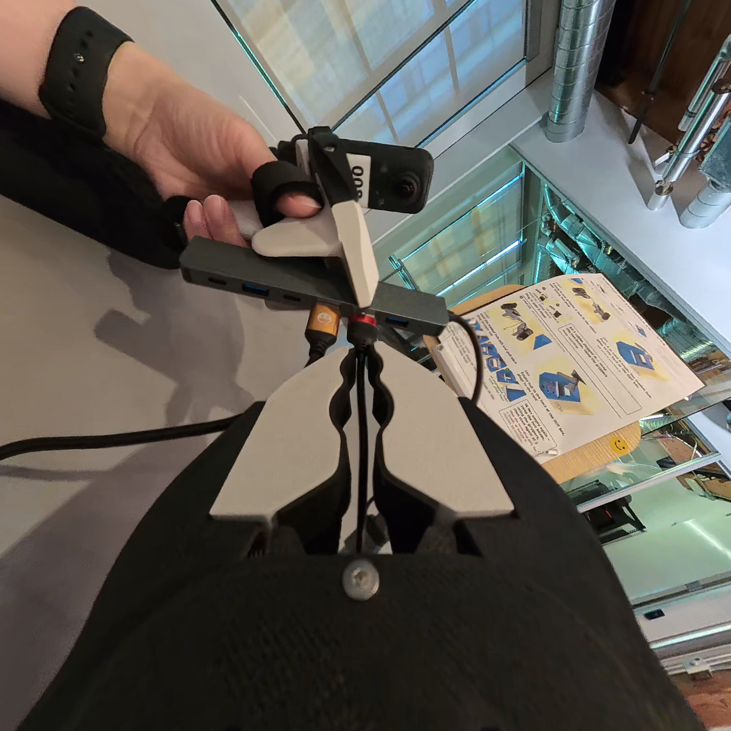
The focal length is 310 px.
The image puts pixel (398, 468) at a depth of 0.074 metres.
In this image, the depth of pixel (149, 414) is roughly 0.180 metres.
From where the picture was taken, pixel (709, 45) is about 2.197 metres away.
